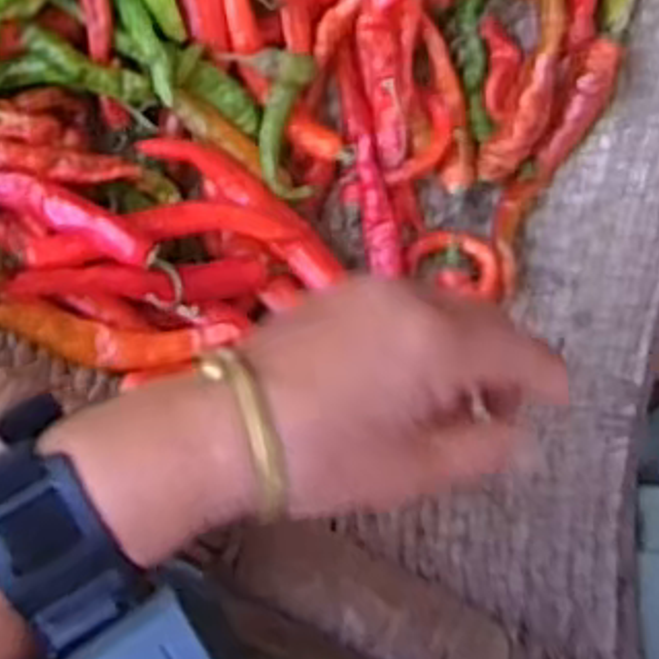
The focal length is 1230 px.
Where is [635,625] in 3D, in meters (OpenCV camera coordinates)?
(0.119, 0.115, 0.488)

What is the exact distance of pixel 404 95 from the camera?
0.52 m

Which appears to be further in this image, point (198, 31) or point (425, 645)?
point (198, 31)

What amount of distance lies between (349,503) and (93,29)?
226mm

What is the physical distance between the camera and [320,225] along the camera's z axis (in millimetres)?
529

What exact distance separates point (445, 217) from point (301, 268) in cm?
7.6

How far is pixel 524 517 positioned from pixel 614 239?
124mm

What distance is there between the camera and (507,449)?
39.4 cm

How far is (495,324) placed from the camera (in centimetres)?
38.9

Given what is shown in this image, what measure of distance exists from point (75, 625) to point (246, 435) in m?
0.08

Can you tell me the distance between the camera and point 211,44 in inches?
19.61

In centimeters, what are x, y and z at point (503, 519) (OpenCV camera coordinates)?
(6.9, 7.6, 49.7)

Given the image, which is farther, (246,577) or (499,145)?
(499,145)

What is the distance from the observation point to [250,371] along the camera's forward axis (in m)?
0.37

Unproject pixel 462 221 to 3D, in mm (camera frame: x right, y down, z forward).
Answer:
(57, -46, 536)

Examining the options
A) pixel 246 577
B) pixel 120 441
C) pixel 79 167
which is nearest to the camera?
pixel 120 441

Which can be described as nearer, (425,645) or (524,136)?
(425,645)

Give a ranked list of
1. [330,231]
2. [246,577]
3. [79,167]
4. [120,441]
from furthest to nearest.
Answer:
[330,231] > [79,167] > [246,577] > [120,441]

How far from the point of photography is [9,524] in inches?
13.83

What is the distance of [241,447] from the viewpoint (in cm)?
35.6

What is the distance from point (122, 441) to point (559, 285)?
0.24 metres

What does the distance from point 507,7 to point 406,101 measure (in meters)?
0.07

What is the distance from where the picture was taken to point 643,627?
1.598 ft
